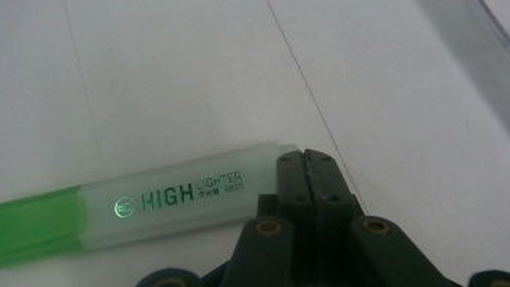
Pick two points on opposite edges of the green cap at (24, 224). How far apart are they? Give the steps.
True span: about 2.3 cm
Opposite edges: (19, 200), (32, 260)
Span in the image = sqrt((32 - 19)^2 + (260 - 200)^2) = 61 px
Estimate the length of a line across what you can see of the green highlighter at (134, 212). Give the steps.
True span: about 2.4 cm
Opposite edges: (126, 176), (140, 238)
Span in the image = sqrt((140 - 126)^2 + (238 - 176)^2) = 64 px
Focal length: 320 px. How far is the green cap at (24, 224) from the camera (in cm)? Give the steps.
Distance from the camera = focal length * true span / span in the image = 320 * 2.3 / 61 = 12.1 cm
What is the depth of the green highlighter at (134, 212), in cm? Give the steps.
Distance from the camera = focal length * true span / span in the image = 320 * 2.4 / 64 = 12.0 cm
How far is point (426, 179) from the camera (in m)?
0.123
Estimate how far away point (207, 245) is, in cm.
12.0
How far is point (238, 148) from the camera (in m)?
0.129
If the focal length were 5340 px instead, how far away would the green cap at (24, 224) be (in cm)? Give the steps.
Distance from the camera = focal length * true span / span in the image = 5340 * 2.3 / 61 = 201.3 cm
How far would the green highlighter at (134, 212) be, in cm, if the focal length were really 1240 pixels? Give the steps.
Distance from the camera = focal length * true span / span in the image = 1240 * 2.4 / 64 = 46.5 cm
